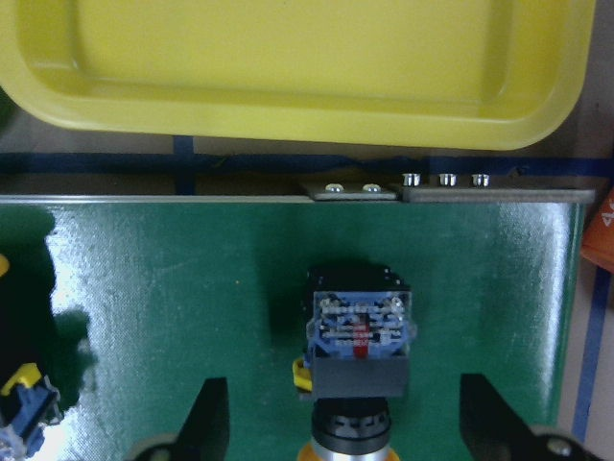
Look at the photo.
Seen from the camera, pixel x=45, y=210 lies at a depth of 0.16 meters.
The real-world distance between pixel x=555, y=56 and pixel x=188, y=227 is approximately 0.18 meters.
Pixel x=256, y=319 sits 0.18 meters from the camera.
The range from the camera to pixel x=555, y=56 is 0.21 meters.
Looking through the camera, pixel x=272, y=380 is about 0.18 meters away.
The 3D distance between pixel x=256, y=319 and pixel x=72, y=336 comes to 0.07 meters.
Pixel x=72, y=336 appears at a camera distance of 0.17 meters.
